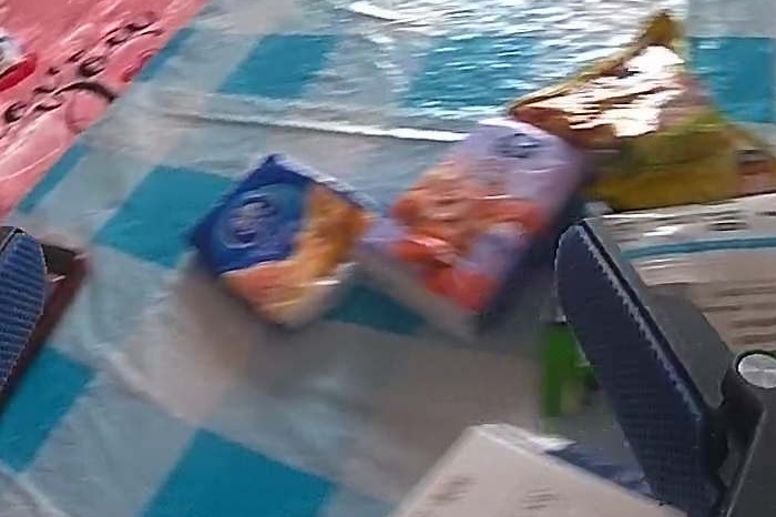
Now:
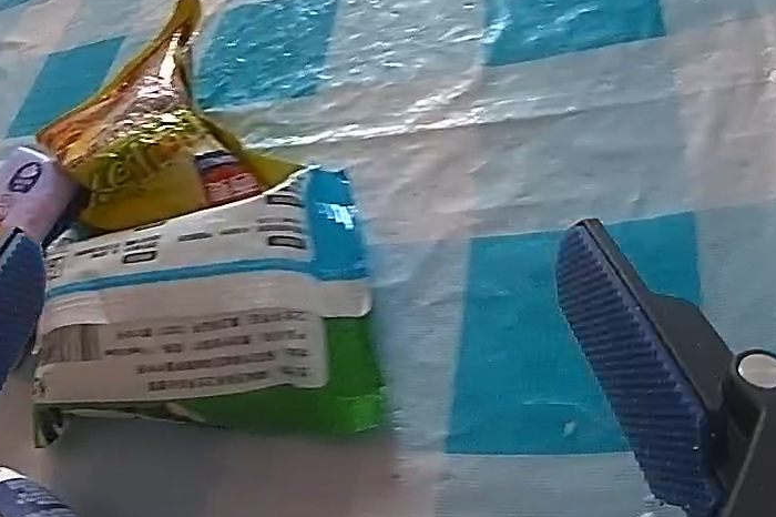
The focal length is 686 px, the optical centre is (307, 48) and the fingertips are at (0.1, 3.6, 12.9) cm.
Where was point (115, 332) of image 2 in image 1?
[713, 291]
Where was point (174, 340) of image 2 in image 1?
[763, 299]
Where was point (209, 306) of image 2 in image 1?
out of view
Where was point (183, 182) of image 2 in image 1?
[721, 171]
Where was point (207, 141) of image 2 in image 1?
[743, 140]
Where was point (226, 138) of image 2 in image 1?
[754, 140]
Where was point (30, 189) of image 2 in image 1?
[529, 157]
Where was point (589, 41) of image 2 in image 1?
out of view
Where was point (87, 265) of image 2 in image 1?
[668, 231]
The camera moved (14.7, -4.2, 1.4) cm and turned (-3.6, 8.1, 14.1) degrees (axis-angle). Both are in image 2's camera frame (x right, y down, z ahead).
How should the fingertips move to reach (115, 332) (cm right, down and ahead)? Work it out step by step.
Match in image 1: (713, 291)
Lens distortion: too large to triangulate
Depth ~ 15.9 cm
Right of the camera ~ -4.9 cm
Down from the camera ~ 7.2 cm
From the fingertips = (right, down, depth) - fingertips = (-4.9, 7.2, 15.9) - (0.1, 3.6, 12.9) = (-5.0, 3.6, 3.0) cm
Between the fingers? no
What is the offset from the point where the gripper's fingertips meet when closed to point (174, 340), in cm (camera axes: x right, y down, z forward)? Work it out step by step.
Match in image 1: (763, 299)
Lens distortion: too large to triangulate
Depth ~ 15.4 cm
Right of the camera ~ -3.2 cm
Down from the camera ~ 7.1 cm
From the fingertips = (right, down, depth) - fingertips = (-3.2, 7.1, 15.4) - (0.1, 3.6, 12.9) = (-3.3, 3.5, 2.5) cm
Between the fingers? no
